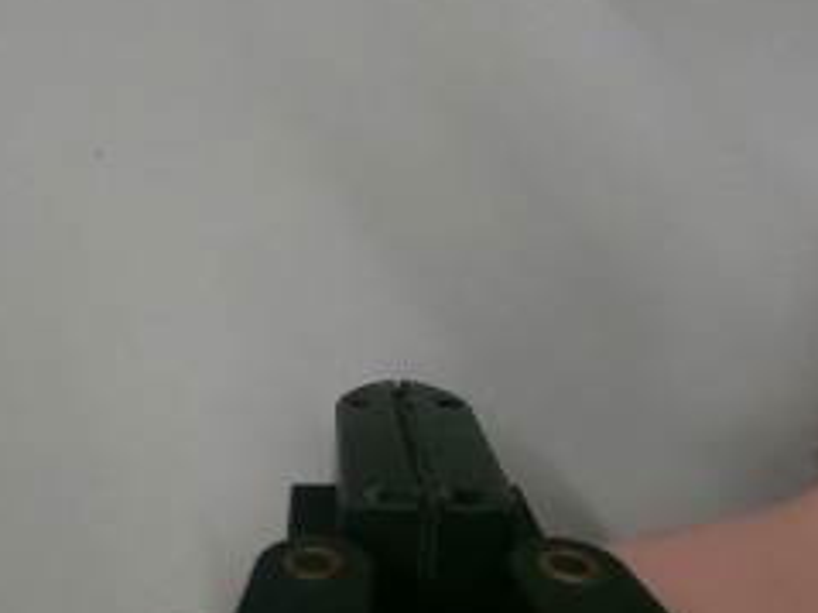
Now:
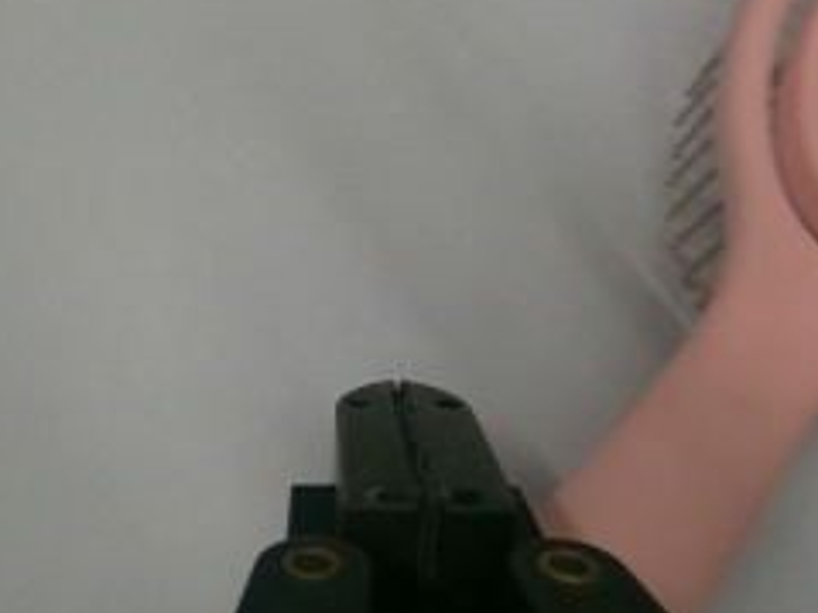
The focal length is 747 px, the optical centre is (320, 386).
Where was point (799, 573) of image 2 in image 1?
out of view
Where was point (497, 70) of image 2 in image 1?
[580, 259]
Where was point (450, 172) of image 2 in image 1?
[531, 370]
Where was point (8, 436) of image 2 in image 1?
out of view
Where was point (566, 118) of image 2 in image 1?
[653, 314]
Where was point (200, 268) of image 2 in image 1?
[270, 465]
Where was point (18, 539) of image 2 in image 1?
out of view
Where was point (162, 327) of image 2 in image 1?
[231, 527]
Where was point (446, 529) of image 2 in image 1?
on the gripper
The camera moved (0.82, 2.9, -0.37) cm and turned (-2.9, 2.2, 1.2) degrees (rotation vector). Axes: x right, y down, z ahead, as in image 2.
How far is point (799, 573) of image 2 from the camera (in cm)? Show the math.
Same point in image 1: out of view, so can't triangulate
Depth ≈ 11.5 cm
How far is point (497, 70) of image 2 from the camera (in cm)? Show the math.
Same point in image 1: (580, 259)
Lens distortion: small
Without the rotation = (580, 259) rotated by (2.9, -2.2, -1.2) degrees = (548, 216)
Parallax in y = 216 − 70 = 146 px
Pixels from centre = 216 − 386 = -170 px
Depth = (focal length × move down − pixels from centre × move ahead) ÷ parallax = (747 × 2.9 − (-170) × (-0.37)) ÷ 146 = (2166.3 − 62.9) ÷ 146 = 2103.4 ÷ 146 = 14.4 cm
